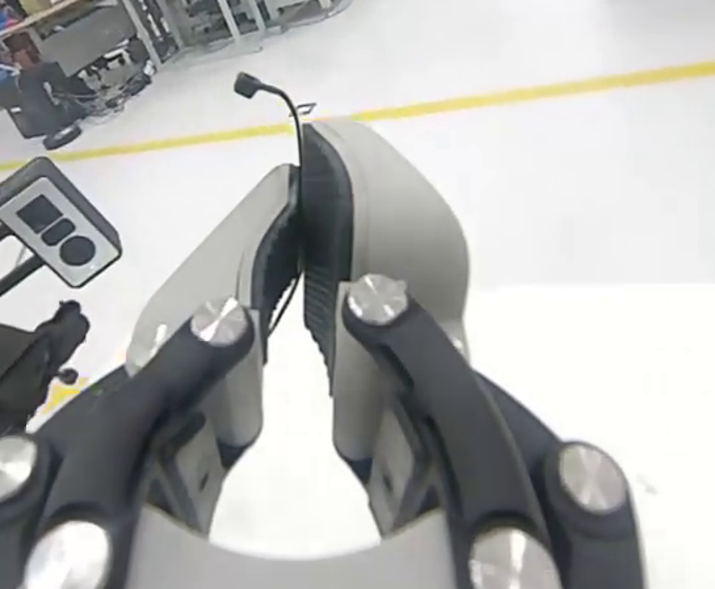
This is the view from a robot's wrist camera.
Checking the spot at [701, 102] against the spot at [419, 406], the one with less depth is the spot at [419, 406].
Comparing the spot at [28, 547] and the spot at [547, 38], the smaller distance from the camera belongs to the spot at [28, 547].
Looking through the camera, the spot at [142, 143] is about 297.9 centimetres away.
